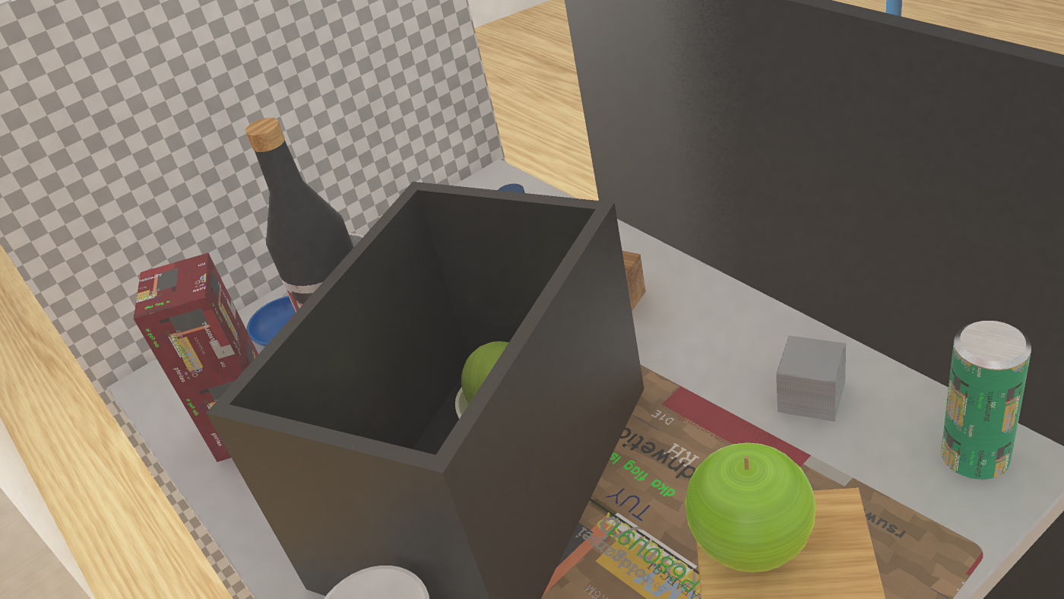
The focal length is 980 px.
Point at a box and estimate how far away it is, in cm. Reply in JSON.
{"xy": [194, 336], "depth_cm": 88.5}
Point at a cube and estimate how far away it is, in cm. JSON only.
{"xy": [811, 378], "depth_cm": 85.1}
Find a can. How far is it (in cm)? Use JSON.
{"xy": [984, 398], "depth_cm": 73.8}
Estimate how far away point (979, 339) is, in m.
0.74
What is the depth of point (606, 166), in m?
1.45
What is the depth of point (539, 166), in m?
2.59
